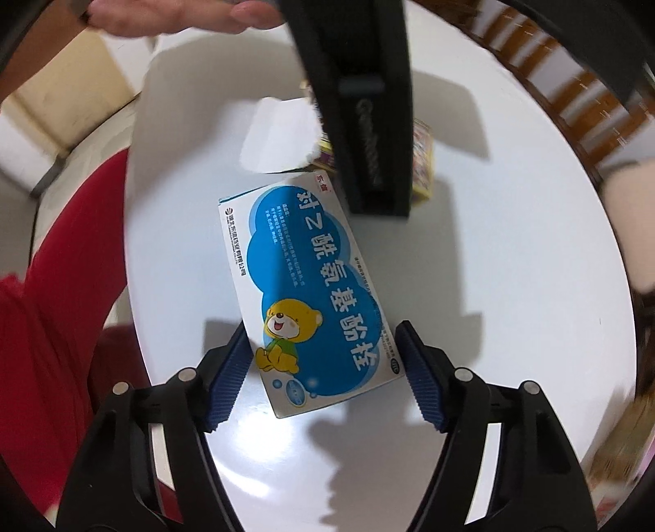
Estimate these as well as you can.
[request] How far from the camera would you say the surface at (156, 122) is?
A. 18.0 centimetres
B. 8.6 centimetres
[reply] A
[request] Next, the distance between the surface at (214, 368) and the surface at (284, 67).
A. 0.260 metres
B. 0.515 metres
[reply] A
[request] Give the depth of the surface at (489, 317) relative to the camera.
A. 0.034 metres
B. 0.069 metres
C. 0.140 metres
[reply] C
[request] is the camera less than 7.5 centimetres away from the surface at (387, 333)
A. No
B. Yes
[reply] A
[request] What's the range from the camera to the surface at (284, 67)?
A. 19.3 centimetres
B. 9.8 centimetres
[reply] A
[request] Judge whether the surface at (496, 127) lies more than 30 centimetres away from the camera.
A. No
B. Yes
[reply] A
